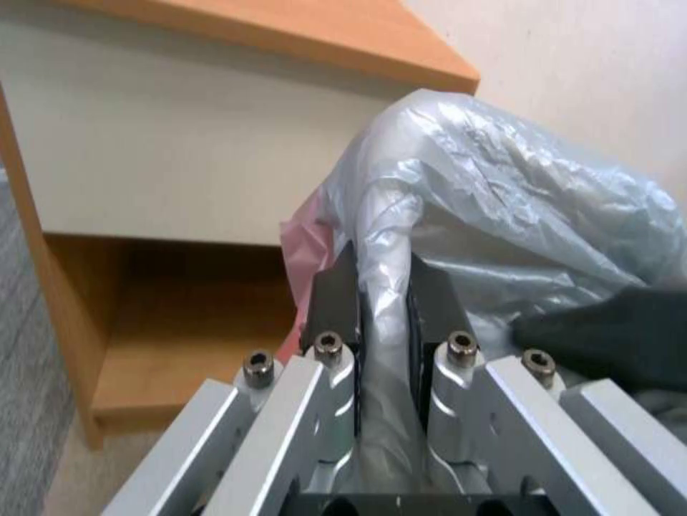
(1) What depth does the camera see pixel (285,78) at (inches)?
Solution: Its depth is about 11.0 in.
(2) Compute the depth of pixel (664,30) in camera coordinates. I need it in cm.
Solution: Its depth is about 75.5 cm.
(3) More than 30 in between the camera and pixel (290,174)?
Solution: Nope.
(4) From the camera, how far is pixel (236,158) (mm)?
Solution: The camera is 307 mm from pixel (236,158).
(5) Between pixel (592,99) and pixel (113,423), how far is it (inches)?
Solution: Just about 41.2 in.
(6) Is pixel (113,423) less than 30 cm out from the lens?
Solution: Nope.
